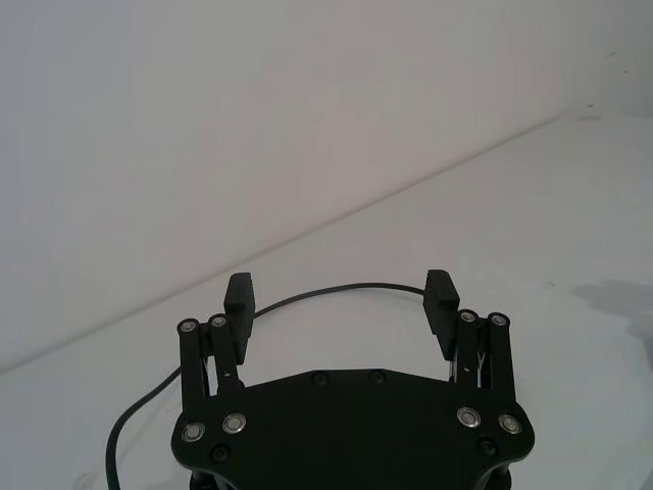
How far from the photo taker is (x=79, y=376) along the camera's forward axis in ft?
1.23

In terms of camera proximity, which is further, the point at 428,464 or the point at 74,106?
the point at 74,106

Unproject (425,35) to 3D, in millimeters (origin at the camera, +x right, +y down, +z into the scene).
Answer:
(133, -280, 529)

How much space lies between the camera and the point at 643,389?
0.24 metres

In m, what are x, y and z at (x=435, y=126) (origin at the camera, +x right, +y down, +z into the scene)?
(0.162, -0.178, 0.593)

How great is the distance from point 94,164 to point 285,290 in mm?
215

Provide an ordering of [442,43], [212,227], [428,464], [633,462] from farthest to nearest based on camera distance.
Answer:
[442,43] → [212,227] → [633,462] → [428,464]

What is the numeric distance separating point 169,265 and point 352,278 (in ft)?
0.67

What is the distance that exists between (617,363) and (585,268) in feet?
0.36

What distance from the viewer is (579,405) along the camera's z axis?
0.785 ft

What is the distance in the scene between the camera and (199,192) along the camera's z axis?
43.5cm

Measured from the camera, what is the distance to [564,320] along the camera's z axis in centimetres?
30.0

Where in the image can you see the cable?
[347, 288]

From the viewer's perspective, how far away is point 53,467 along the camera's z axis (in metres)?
0.29

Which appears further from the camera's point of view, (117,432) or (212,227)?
(212,227)

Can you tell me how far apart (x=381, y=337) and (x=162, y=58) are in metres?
0.32

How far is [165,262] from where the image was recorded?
1.450 feet

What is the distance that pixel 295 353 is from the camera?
0.34m
